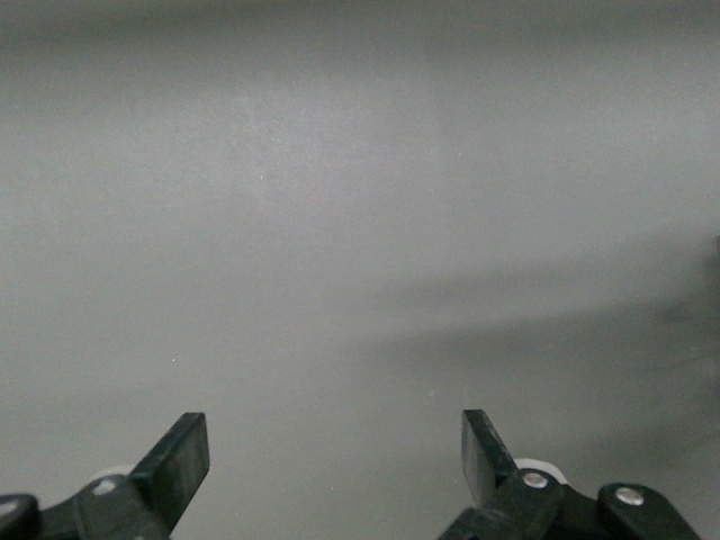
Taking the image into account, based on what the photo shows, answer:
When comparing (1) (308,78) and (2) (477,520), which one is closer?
(2) (477,520)

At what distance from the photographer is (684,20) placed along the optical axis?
18.31 inches

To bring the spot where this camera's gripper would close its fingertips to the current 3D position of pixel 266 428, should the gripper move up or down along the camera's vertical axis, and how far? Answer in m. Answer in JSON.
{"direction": "down", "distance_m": 0.135}

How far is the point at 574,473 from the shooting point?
564mm

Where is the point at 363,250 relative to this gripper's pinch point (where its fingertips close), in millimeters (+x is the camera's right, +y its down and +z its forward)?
(11, -91, 352)

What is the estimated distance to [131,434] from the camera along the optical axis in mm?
566

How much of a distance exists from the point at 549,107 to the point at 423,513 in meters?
0.530

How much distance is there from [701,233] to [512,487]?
1.798ft

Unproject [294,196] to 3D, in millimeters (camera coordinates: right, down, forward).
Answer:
(-80, -91, 506)

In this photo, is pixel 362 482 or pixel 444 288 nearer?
pixel 444 288

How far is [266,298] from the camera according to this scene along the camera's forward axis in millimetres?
529

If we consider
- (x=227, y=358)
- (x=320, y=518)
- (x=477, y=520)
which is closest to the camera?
(x=477, y=520)

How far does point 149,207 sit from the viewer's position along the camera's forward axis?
512 mm

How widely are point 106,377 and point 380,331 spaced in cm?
35.5

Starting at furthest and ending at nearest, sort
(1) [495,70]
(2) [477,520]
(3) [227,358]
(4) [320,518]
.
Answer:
1. (4) [320,518]
2. (3) [227,358]
3. (1) [495,70]
4. (2) [477,520]

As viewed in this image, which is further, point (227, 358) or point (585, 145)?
point (227, 358)

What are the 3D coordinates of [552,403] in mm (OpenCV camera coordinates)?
(239, 162, 547)

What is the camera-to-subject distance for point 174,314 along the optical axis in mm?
535

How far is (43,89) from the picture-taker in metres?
0.489

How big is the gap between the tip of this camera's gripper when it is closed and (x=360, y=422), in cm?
41.2

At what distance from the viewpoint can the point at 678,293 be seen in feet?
1.702

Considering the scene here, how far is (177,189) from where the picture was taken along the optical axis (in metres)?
0.507

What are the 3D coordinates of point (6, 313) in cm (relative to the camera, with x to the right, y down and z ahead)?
(-44.4, 4.8, 53.7)

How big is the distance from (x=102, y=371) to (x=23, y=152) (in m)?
0.277

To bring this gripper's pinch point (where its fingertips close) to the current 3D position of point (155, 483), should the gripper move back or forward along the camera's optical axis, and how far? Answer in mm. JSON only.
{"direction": "back", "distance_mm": 49}

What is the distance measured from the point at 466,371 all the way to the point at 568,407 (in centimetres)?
14.0

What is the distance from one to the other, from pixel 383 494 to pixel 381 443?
7.4cm
